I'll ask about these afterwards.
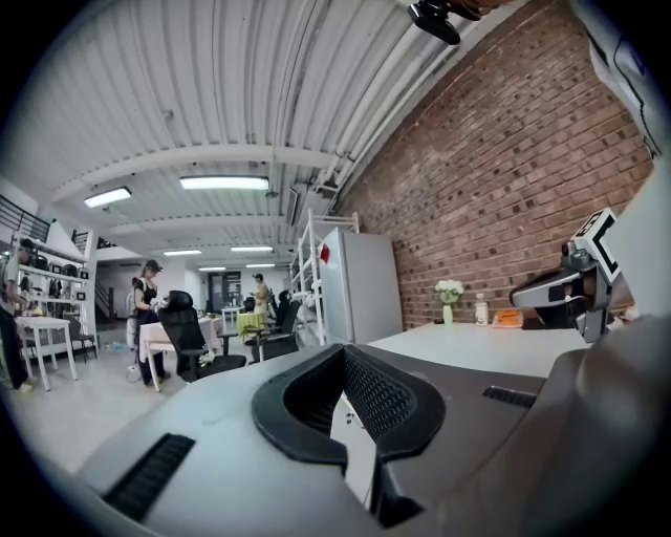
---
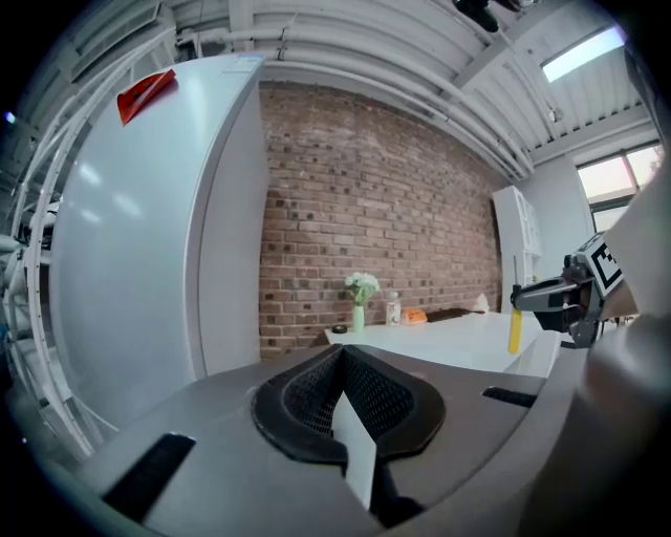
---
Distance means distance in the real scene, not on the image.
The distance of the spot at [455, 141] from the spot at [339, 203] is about 1.7 m.
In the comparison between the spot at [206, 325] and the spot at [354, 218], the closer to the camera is the spot at [206, 325].
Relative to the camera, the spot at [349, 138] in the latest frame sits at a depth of 0.9 m.
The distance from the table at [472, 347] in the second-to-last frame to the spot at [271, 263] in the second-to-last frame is 4.9 m.
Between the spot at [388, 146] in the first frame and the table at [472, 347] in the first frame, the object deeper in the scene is the spot at [388, 146] in the first frame.
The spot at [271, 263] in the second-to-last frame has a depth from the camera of 4.6 m.
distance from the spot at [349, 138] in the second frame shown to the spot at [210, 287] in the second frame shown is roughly 1.1 m
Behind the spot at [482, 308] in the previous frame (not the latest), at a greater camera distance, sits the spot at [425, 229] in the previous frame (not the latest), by 0.5 m.
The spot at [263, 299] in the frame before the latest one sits 3.5 m from the camera.
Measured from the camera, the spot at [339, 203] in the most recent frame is 0.8 m away.
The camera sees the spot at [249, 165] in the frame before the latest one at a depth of 1.9 m.
